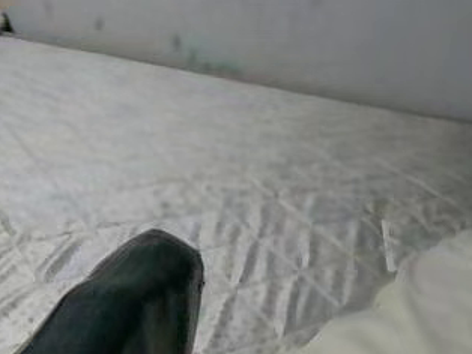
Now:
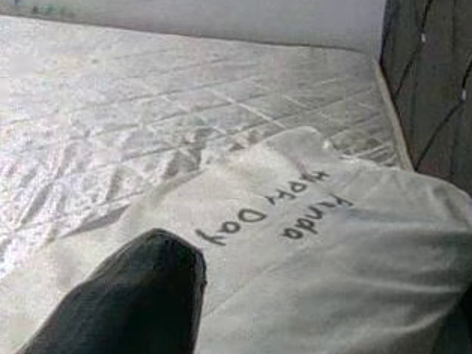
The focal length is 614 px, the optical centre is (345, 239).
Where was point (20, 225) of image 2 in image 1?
[238, 284]
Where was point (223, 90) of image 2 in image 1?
[387, 160]
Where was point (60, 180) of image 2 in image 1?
[264, 241]
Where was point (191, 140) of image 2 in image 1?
[370, 209]
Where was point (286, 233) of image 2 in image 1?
out of view
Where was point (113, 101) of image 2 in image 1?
[292, 163]
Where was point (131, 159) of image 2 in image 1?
[322, 225]
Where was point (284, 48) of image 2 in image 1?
[436, 121]
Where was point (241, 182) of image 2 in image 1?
out of view
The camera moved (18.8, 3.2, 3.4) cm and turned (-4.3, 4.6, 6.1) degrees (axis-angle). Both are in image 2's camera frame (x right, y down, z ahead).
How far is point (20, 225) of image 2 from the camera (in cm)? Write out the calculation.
In image 1: (238, 284)
Lens distortion: small
Corrected for the turn = (238, 284) rotated by (4.3, -4.6, -6.1) degrees = (190, 252)
Disparity in x = 190 − 20 = 170 px
Pixels from centre = 190 − 345 = -155 px
Depth = (focal length × move right − pixels from centre × move ahead) / disparity = (614 × 18.8 − (-155) × 3.4) / 170 = (11543.2 − (-527)) / 170 = 12070.2 / 170 = 71.0 cm
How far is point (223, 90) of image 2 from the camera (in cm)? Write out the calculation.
In image 1: (387, 160)
Lens distortion: small
Corrected for the turn = (387, 160) rotated by (4.3, -4.6, -6.1) degrees = (327, 111)
Disparity in x = 327 − 223 = 104 px
Pixels from centre = 327 − 345 = -18 px
Depth = (focal length × move right − pixels from centre × move ahead) / disparity = (614 × 18.8 − (-18) × 3.4) / 104 = (11543.2 − (-61.2)) / 104 = 11604.4 / 104 = 111.6 cm
